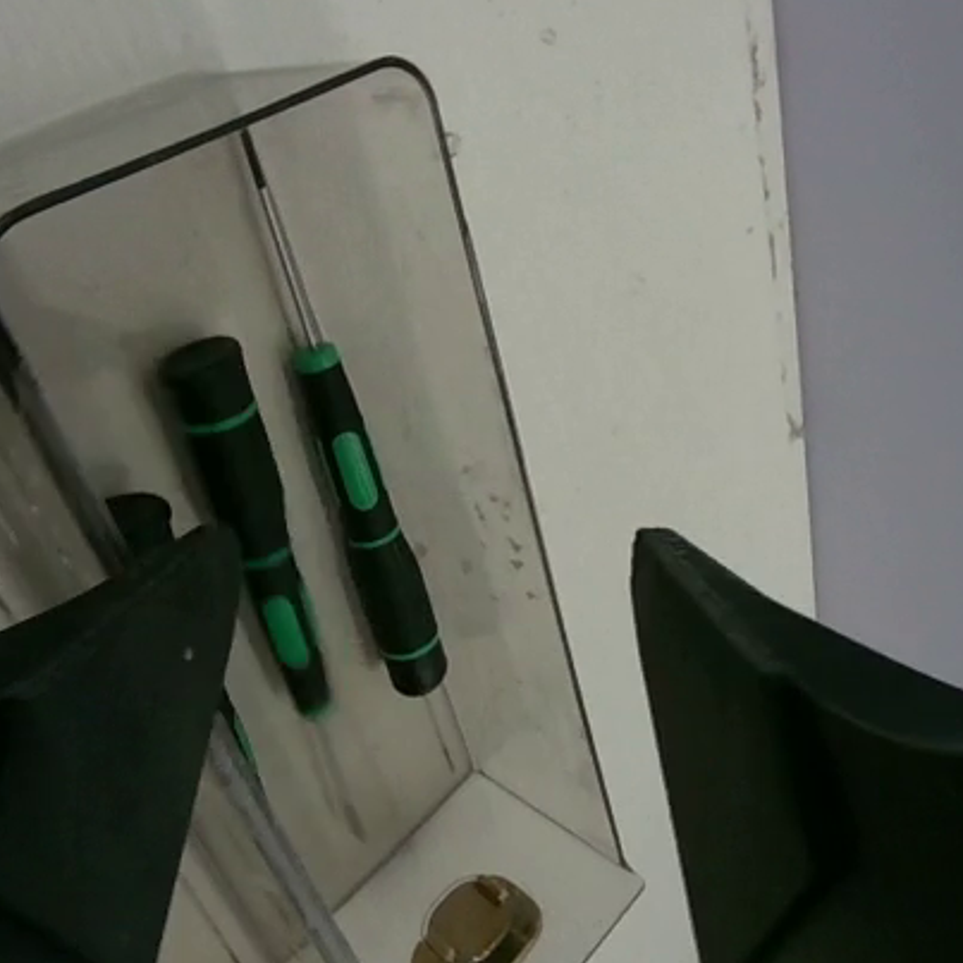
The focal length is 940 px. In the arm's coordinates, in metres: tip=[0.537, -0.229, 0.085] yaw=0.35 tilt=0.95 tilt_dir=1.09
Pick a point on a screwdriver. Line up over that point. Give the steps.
Screwdriver: at (206, 383)
Where the gripper would land: (219, 464)
Error right in the picture ≈ -0.002 m
Error up in the picture ≈ 0.018 m
Picture right, in the arm's axes = (cos(yaw), sin(yaw)) = (cos(0.35), sin(0.35)) = (0.939, 0.343)
Picture up, in the arm's axes = (-sin(yaw), cos(yaw)) = (-0.343, 0.939)
Move = error right × picture right + error up × picture up = -0.002 × (0.939, 0.343) + 0.018 × (-0.343, 0.939) = (-0.008, 0.016) m
New position = tip + move = (0.537, -0.229) + (-0.008, 0.016) = (0.529, -0.213) m
Distance to move = √((-0.008)² + 0.016²) = 0.018 m
Lined up already (within 0.02 m)? 0.018 < 0.02, so yes
